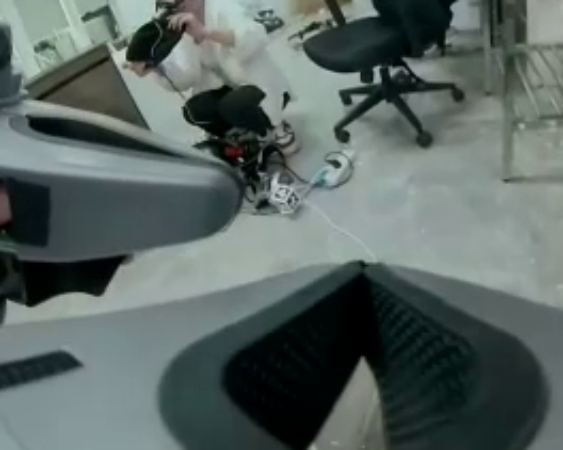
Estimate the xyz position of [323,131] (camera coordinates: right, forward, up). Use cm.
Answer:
(19.9, 156.3, 46.1)

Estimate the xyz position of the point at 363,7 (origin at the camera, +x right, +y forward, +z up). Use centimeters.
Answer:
(97.4, 341.8, 279.3)

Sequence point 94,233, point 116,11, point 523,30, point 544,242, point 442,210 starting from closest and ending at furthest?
point 94,233 → point 544,242 → point 442,210 → point 523,30 → point 116,11

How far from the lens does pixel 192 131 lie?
2.132 metres

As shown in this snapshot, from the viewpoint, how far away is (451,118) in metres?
1.230

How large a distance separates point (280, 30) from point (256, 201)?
10.501 ft

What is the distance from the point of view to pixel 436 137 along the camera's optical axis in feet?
3.914

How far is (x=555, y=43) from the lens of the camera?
0.903 meters

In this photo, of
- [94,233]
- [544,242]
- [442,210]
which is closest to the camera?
[94,233]

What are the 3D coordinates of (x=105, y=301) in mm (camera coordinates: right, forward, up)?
(-677, 1295, -322)

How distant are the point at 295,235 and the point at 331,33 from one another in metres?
0.910

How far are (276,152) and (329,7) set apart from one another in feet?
2.457

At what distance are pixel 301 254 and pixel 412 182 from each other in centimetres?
46.5

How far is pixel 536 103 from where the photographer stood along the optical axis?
40.64 inches

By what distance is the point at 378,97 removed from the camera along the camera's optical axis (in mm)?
1332

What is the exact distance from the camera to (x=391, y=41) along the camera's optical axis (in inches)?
38.23

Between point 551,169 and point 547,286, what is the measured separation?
46.0 cm

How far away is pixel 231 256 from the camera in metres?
1.216

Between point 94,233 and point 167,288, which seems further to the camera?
point 167,288

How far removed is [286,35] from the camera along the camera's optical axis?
3293 mm

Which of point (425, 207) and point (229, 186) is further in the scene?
point (425, 207)

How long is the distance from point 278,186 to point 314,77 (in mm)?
1199

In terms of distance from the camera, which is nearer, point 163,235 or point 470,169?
point 163,235
